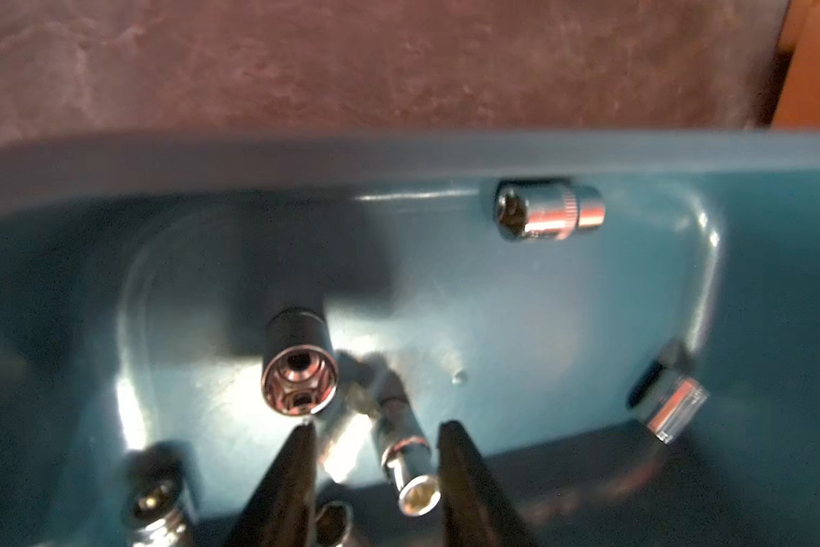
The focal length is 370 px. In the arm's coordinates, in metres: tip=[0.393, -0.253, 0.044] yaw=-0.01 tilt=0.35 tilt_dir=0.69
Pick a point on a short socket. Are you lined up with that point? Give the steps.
Short socket: pixel (550, 208)
Where the gripper would land: (354, 375)
Offset right in the picture ≈ 0.056 m
Offset up in the picture ≈ 0.053 m
Picture right, in the arm's axes = (cos(yaw), sin(yaw)) = (cos(-0.01), sin(-0.01)) = (1.000, -0.010)
Picture up, in the arm's axes = (-sin(yaw), cos(yaw)) = (0.010, 1.000)
Move = offset right × picture right + offset up × picture up = 0.056 × (1.000, -0.010) + 0.053 × (0.010, 1.000) = (0.057, 0.052) m
Target = tip + move = (0.393, -0.253) + (0.057, 0.052) = (0.450, -0.201) m
Distance to move = √(0.057² + 0.052²) = 0.077 m
Lined up (within 0.02 m)? 0.077 ≥ 0.02, so no
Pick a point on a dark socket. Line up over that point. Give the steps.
Dark socket: pixel (299, 366)
Where the gripper would land: (354, 375)
Offset right in the picture ≈ -0.018 m
Offset up in the picture ≈ 0.019 m
Picture right, in the arm's axes = (cos(yaw), sin(yaw)) = (cos(-0.01), sin(-0.01)) = (1.000, -0.010)
Picture up, in the arm's axes = (-sin(yaw), cos(yaw)) = (0.010, 1.000)
Move = offset right × picture right + offset up × picture up = -0.018 × (1.000, -0.010) + 0.019 × (0.010, 1.000) = (-0.018, 0.019) m
Target = tip + move = (0.393, -0.253) + (-0.018, 0.019) = (0.375, -0.234) m
Distance to move = √((-0.018)² + 0.019²) = 0.026 m
Lined up to begin with (within 0.02 m)? 0.026 ≥ 0.02, so no
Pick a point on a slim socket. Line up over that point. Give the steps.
Slim socket: pixel (410, 469)
Where the gripper would land: (354, 375)
Offset right in the picture ≈ 0.010 m
Offset up in the picture ≈ -0.014 m
Picture right, in the arm's axes = (cos(yaw), sin(yaw)) = (cos(-0.01), sin(-0.01)) = (1.000, -0.010)
Picture up, in the arm's axes = (-sin(yaw), cos(yaw)) = (0.010, 1.000)
Move = offset right × picture right + offset up × picture up = 0.010 × (1.000, -0.010) + (-0.014) × (0.010, 1.000) = (0.010, -0.014) m
Target = tip + move = (0.393, -0.253) + (0.010, -0.014) = (0.403, -0.267) m
Distance to move = √(0.010² + (-0.014)²) = 0.017 m
Lined up to begin with (within 0.02 m)? 0.017 < 0.02, so yes
